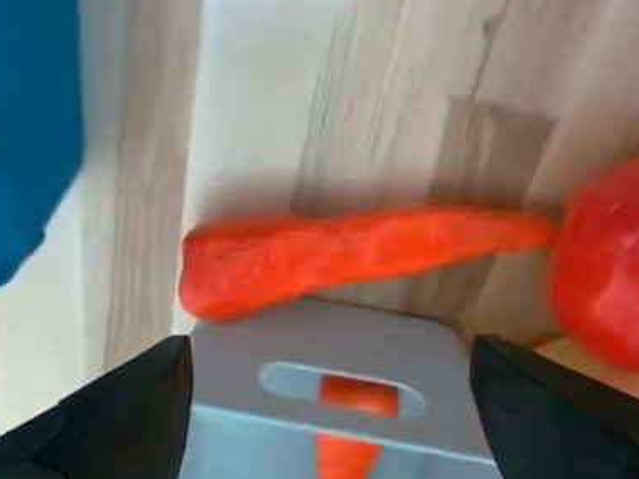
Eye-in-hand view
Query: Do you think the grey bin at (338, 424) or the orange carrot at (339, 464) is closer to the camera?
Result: grey bin
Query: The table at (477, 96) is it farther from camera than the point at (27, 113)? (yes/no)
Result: Yes
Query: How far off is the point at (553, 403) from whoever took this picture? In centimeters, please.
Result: 8.0
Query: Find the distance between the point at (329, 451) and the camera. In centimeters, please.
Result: 25.1
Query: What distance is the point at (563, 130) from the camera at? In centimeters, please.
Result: 20.7
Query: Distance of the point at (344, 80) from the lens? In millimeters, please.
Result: 201
